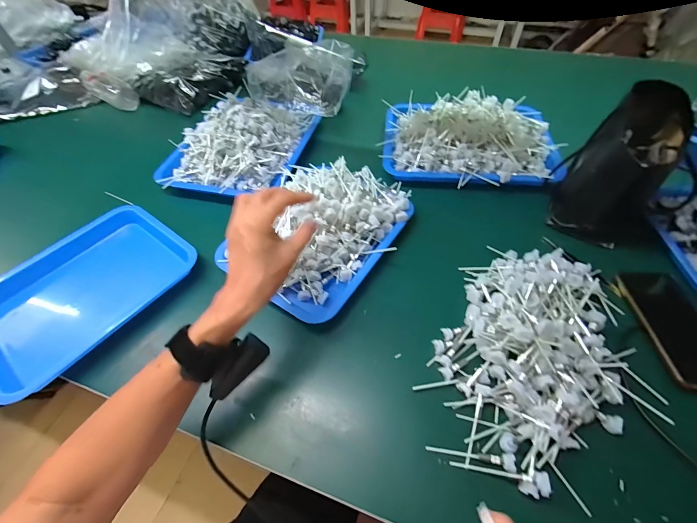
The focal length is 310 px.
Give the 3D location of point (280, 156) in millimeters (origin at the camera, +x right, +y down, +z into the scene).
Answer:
(-143, -220, 653)

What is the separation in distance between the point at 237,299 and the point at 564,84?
1.992m

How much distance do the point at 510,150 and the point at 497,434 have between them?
1.553 feet

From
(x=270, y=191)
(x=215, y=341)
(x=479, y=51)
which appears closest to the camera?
(x=215, y=341)

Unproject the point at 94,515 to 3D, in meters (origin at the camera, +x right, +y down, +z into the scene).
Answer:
(-0.203, 0.203, 0.250)

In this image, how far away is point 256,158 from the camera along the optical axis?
0.611 m

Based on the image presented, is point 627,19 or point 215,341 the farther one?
point 627,19

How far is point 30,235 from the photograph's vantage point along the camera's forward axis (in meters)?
0.834

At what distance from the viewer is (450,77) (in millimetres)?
2082

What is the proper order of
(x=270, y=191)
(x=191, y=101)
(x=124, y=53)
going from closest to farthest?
(x=270, y=191) < (x=191, y=101) < (x=124, y=53)

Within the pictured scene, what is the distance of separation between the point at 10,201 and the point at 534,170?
118.4cm

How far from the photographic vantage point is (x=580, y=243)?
0.511 m

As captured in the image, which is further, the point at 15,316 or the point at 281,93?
the point at 281,93

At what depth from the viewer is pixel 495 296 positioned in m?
0.399

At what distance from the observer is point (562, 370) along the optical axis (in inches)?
14.24

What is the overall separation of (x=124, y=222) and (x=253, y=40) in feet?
1.852

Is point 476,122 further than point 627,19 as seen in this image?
No

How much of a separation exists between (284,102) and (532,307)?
666 mm

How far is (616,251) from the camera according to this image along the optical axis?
0.493 metres

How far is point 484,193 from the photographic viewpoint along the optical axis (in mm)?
558

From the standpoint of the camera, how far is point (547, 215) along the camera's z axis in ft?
1.745

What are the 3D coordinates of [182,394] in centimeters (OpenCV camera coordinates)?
(-15.2, 12.2, 28.7)

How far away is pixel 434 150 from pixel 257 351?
18.68 inches
